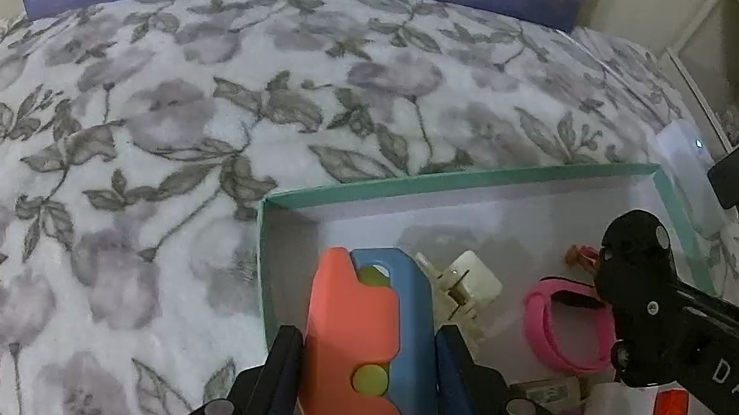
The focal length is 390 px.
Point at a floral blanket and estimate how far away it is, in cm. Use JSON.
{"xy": [64, 182], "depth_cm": 18.9}
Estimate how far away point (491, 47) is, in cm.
29.9
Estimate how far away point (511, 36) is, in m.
0.316
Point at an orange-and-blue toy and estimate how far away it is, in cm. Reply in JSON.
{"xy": [367, 388], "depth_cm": 10.3}
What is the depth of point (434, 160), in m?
0.234
